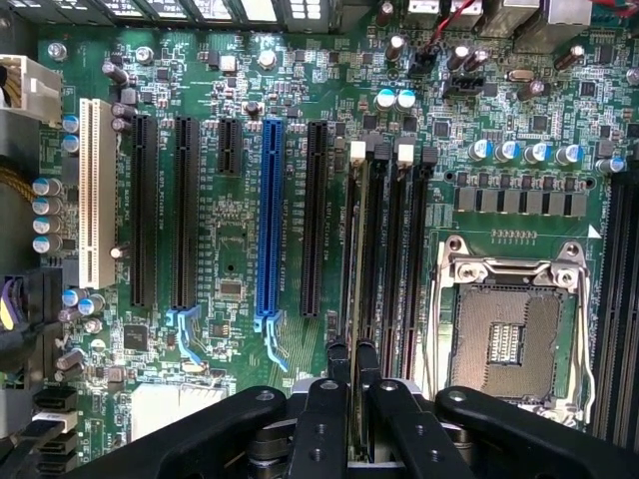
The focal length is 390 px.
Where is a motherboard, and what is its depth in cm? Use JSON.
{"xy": [272, 195], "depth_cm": 18.1}
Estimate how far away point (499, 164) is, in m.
0.18
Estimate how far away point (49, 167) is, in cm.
18.9
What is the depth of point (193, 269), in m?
0.19
